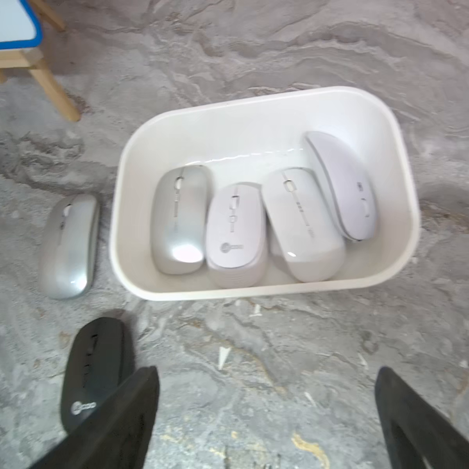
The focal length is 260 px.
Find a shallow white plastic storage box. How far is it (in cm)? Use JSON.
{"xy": [259, 293], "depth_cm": 19.8}
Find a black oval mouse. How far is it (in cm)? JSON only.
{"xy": [95, 373], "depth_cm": 23.0}
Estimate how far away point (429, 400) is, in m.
0.216
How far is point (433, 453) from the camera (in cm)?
6.4
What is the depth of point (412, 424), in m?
0.073
